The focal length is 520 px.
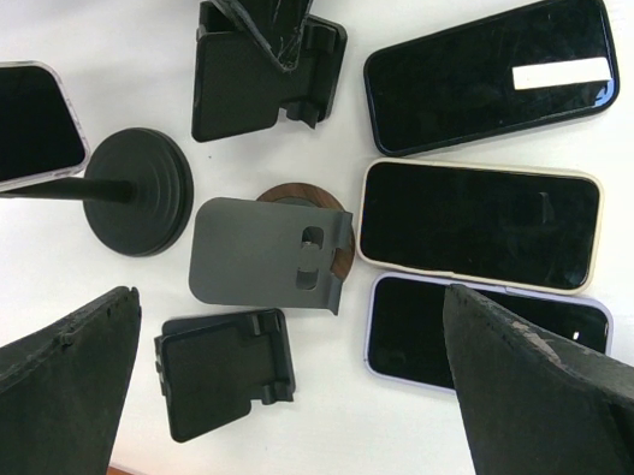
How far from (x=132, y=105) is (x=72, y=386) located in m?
0.398

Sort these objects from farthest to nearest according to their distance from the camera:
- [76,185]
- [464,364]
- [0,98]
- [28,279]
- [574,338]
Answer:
1. [28,279]
2. [76,185]
3. [574,338]
4. [0,98]
5. [464,364]

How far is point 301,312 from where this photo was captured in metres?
0.401

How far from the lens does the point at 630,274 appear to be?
0.320 metres

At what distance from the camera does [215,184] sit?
424mm

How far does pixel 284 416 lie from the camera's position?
1.344 feet

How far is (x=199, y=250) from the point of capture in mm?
316

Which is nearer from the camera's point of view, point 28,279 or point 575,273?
point 575,273

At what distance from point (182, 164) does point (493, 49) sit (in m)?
0.250

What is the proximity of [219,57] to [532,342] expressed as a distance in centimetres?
25.0

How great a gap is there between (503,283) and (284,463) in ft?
0.725

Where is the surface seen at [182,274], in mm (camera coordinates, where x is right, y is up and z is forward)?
(-116, -32, 440)

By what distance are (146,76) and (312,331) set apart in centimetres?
26.1

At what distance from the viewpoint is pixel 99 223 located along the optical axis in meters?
0.452

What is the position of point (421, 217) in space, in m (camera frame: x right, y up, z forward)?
(0.070, 0.014, 0.355)

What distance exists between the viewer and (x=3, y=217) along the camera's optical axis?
51.8 centimetres

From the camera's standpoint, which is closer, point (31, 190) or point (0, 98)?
point (0, 98)

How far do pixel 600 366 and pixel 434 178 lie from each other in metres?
0.269

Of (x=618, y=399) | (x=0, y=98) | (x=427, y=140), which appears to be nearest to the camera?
(x=618, y=399)

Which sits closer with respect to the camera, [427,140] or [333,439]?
[427,140]

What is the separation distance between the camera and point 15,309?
51.6cm

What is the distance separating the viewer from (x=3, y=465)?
7.7cm

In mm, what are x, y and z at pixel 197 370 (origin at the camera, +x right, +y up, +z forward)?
(-80, -88, 343)
